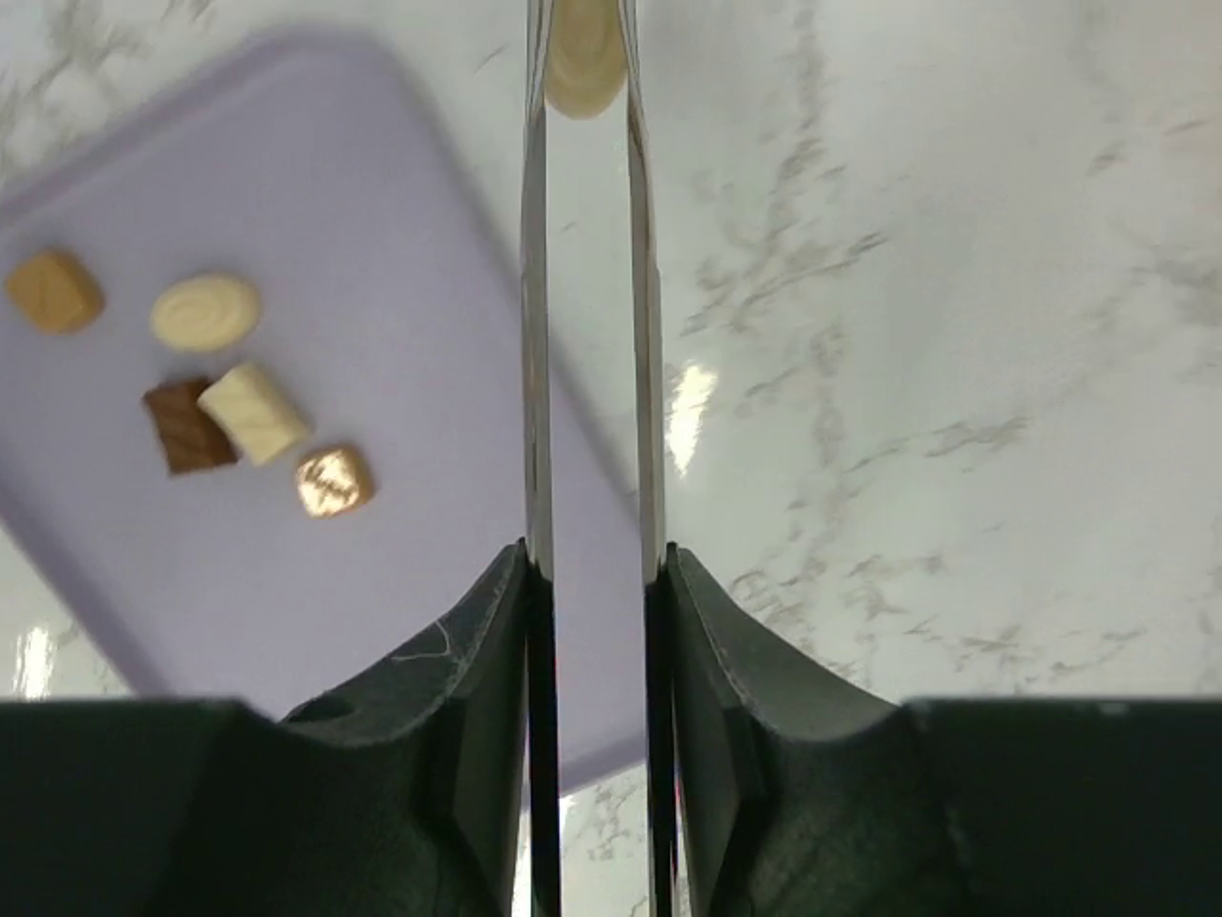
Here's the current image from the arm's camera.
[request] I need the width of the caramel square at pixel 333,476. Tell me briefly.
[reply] Roughly 2.8 cm.
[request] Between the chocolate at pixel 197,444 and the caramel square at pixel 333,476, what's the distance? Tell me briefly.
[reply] Just about 5.0 cm.
